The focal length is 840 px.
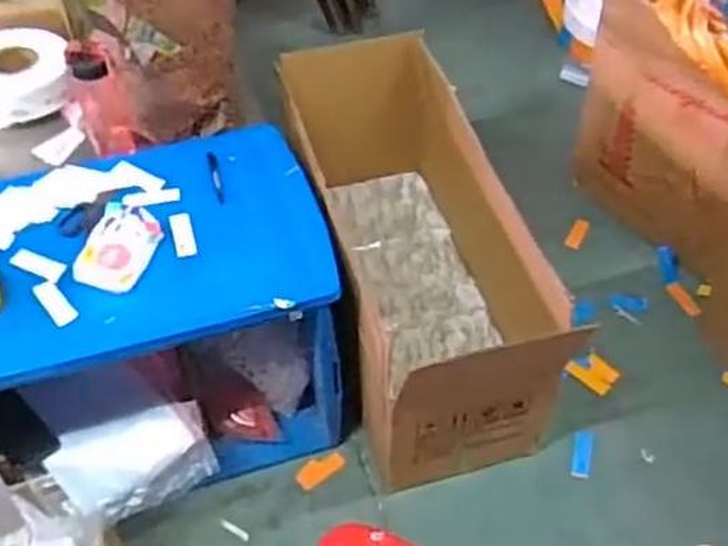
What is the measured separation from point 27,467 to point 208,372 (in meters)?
0.359

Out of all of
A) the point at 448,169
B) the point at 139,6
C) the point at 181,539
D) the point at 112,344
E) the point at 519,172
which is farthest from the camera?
the point at 519,172

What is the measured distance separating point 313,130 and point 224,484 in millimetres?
900

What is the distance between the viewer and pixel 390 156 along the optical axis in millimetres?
2011

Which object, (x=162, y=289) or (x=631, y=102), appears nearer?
(x=162, y=289)

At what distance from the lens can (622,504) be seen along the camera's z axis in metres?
1.480

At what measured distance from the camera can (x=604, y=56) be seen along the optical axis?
185.9 cm

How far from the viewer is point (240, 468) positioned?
155.8cm

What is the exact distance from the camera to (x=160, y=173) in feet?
4.915

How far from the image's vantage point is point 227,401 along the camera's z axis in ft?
5.227

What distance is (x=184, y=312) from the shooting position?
50.80 inches

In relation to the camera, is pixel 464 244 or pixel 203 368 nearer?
pixel 203 368

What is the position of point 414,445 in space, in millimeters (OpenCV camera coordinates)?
(88, 301, 1477)

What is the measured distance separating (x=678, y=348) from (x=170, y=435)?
45.95 inches

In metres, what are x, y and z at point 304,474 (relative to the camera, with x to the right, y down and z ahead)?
(-0.111, 0.372, 1.561)

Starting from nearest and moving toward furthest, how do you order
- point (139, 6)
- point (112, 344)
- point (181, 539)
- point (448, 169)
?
point (112, 344) < point (181, 539) < point (139, 6) < point (448, 169)

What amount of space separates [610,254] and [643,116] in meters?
0.353

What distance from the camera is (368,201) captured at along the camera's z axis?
6.424 feet

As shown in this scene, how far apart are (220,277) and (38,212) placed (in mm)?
353

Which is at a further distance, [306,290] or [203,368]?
[203,368]

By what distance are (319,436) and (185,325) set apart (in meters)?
0.437

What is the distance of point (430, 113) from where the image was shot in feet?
5.811

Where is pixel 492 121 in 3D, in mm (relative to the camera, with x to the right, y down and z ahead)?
(345, -407, 2270)
